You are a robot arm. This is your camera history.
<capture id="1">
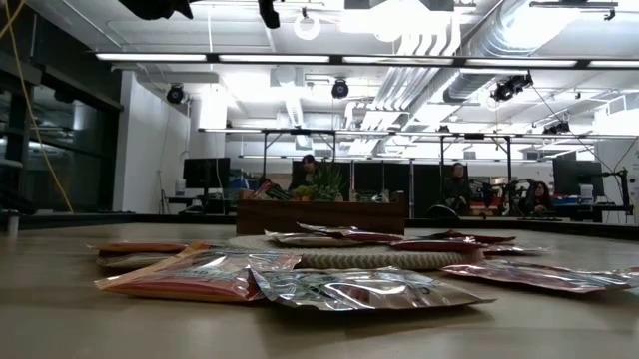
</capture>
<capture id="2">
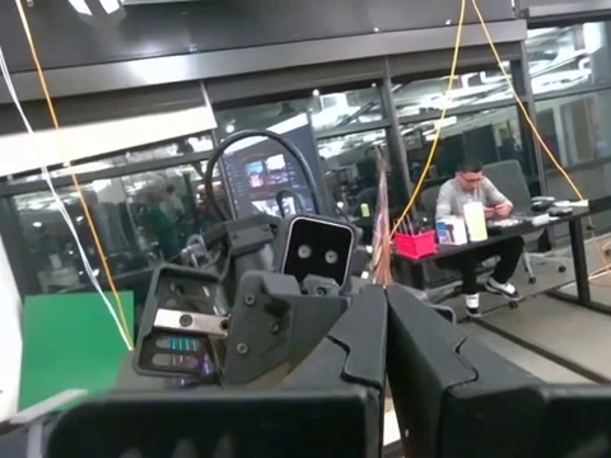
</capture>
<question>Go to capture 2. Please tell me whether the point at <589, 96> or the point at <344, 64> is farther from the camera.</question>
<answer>the point at <589, 96></answer>
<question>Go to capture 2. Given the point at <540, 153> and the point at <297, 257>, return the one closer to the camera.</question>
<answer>the point at <297, 257></answer>
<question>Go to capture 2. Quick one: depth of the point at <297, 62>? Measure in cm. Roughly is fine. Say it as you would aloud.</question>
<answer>three hundred thirty-nine centimetres</answer>
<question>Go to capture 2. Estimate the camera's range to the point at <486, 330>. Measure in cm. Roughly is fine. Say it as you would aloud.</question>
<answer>two hundred ninety-five centimetres</answer>
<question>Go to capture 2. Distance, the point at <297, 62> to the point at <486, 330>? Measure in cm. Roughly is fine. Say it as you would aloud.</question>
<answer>two hundred fifty-nine centimetres</answer>
